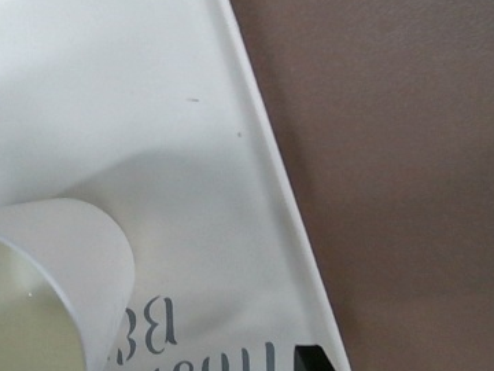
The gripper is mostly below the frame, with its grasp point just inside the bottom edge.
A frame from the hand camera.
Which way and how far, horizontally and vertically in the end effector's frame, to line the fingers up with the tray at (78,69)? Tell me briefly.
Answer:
You'd move 0.026 m left and 0.090 m up.
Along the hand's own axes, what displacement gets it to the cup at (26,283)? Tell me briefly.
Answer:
That's 0.051 m left, 0.000 m up and 0.064 m forward.
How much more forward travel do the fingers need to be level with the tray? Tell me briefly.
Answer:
0.061 m.
